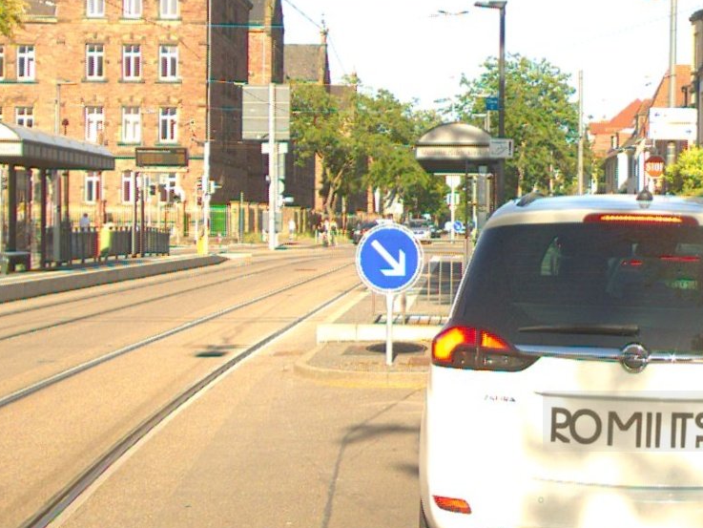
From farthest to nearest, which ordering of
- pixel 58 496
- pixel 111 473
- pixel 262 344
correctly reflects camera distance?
pixel 262 344
pixel 111 473
pixel 58 496

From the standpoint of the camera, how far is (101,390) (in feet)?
47.6

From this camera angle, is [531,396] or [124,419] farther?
[124,419]

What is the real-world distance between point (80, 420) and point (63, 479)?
9.62 ft

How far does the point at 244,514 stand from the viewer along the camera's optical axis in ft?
27.4

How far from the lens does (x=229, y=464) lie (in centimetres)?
997

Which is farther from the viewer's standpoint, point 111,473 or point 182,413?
point 182,413

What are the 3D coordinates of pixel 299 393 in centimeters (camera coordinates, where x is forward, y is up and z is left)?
(1374, -108, 44)

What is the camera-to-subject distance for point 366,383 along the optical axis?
14.7 metres

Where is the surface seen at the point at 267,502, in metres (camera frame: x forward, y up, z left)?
(8.58, -1.23, 0.45)

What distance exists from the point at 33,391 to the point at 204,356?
11.5 ft

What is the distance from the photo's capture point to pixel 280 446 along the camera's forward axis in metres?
10.7

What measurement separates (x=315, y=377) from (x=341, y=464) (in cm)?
495

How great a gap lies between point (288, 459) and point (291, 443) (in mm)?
625

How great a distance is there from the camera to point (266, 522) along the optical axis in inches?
313

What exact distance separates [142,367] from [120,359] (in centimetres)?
120

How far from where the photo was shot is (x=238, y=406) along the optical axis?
13048 millimetres

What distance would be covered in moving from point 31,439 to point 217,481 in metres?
2.40

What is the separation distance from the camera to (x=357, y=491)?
29.2ft

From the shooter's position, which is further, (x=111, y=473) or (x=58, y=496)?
(x=111, y=473)

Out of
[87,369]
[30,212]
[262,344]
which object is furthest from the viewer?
[30,212]

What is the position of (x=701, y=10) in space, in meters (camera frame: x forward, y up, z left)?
(73.25, 11.73, -16.92)

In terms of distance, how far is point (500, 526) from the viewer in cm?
581
